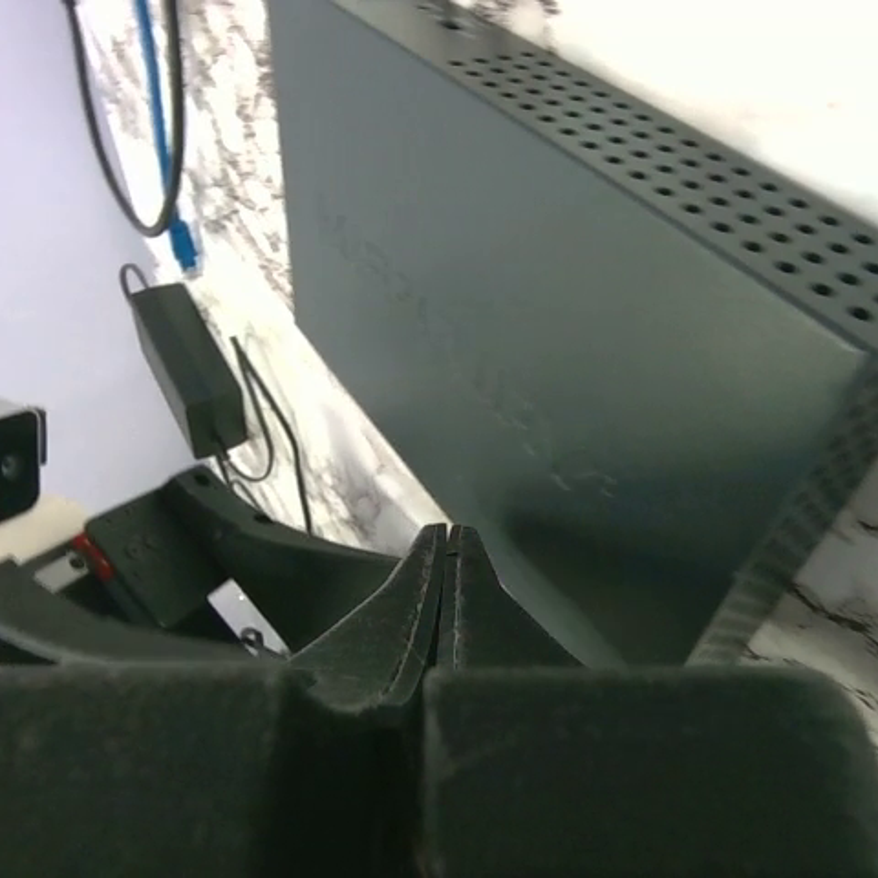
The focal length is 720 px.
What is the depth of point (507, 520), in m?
0.148
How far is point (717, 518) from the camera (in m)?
0.096
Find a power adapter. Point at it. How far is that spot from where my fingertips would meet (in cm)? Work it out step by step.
Where the fingertips would meet: at (451, 538), depth: about 14.9 cm
Power adapter: at (192, 374), depth: about 44.4 cm
Forward = object depth - fingertip depth = 44.4 - 14.9 = 29.5 cm
Right of the fingertips: about -17.2 cm
Down from the fingertips: about -6.2 cm
Total distance = sqrt(forward^2 + right^2 + down^2) = sqrt(29.5^2 + (-17.2)^2 + (-6.2)^2) = 34.7 cm
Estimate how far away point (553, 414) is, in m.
0.121
